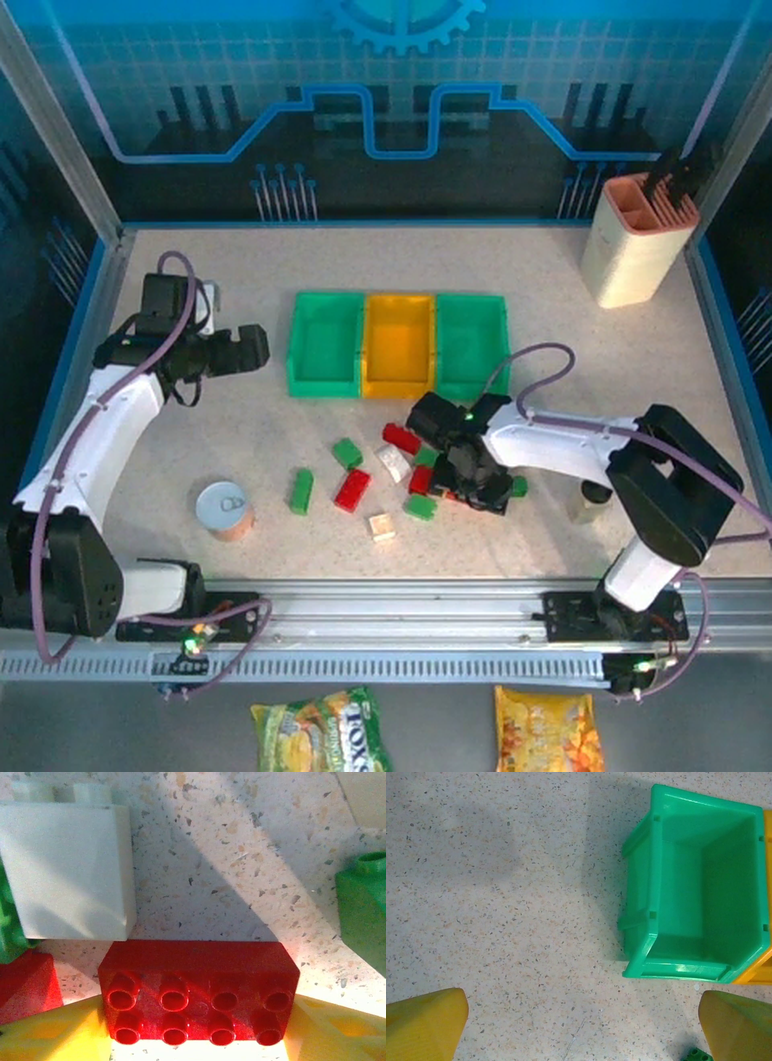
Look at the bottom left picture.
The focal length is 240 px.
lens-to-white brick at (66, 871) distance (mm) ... 64
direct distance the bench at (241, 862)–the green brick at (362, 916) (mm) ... 41
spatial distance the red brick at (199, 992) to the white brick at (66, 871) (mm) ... 53
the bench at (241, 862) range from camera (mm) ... 78
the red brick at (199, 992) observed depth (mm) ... 76
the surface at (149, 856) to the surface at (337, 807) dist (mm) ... 60
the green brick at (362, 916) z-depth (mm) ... 72
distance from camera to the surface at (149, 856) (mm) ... 77
